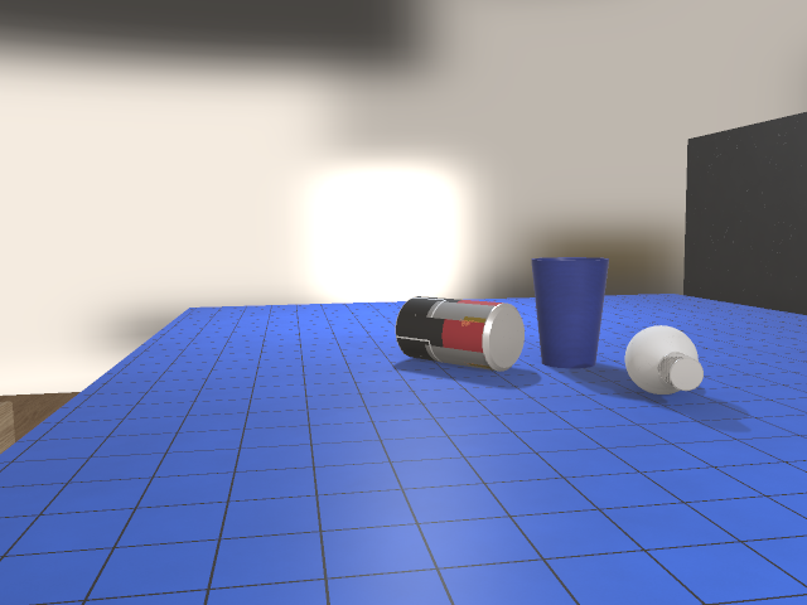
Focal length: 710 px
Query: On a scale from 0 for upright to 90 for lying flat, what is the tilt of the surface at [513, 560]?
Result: 90°
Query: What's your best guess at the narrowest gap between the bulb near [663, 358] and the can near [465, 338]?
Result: 12.0 centimetres
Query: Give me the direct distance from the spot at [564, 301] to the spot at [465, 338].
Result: 10.2 centimetres
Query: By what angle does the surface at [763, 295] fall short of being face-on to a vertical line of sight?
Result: 90°
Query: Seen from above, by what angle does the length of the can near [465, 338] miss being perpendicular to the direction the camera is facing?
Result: 44°
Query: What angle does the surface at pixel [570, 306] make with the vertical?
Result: 6°
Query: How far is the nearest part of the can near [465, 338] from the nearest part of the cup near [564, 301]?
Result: 1.9 centimetres
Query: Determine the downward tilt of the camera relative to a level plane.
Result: 6°
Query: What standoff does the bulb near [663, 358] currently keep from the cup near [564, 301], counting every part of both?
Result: 8.4 centimetres
